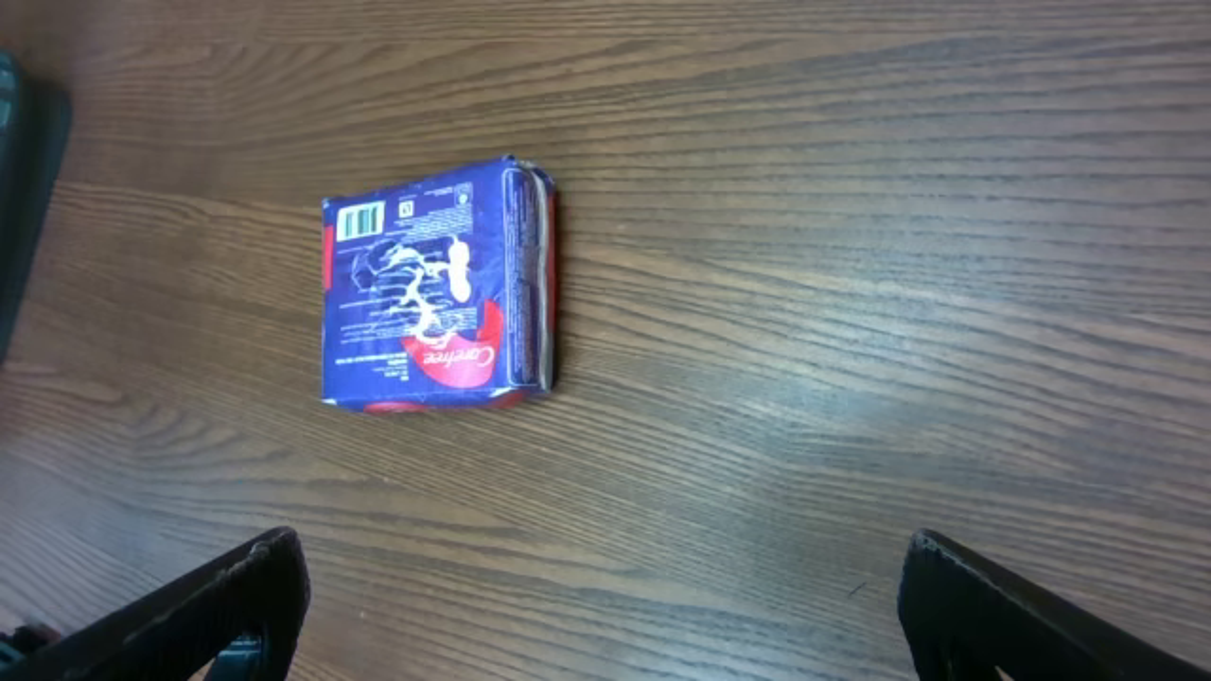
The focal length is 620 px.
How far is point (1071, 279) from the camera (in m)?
0.260
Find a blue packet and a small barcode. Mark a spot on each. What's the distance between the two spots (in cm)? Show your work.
Blue packet: at (439, 243), depth ≈ 30.8 cm
Small barcode: at (360, 218), depth ≈ 33.1 cm
Offset across the image ≈ 5.2 cm
Depth offset = 33.1 − 30.8 = 2.3 cm
Straight-line distance = √(offset across the image² + depth offset²) = √(5.2² + 2.3²) = 5.7 cm
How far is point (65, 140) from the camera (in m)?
0.547
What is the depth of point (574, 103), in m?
0.359
